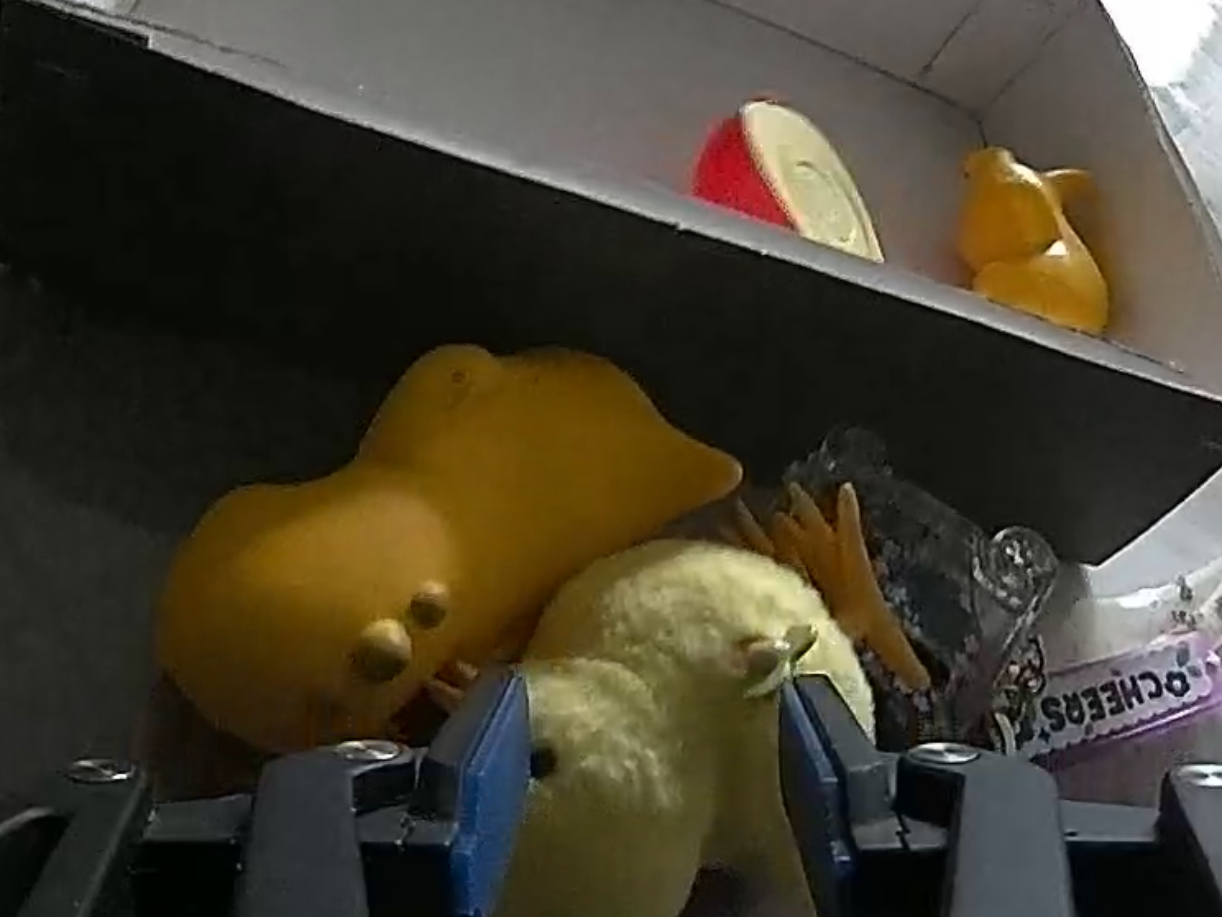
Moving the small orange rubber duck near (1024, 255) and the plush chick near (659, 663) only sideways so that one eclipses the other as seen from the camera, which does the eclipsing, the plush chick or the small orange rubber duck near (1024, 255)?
The plush chick.
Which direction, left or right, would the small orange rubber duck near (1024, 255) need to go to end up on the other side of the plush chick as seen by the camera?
Left.
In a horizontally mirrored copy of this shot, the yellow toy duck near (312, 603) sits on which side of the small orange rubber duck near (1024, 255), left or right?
Right.
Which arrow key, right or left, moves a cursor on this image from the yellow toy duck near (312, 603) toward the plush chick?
Right.
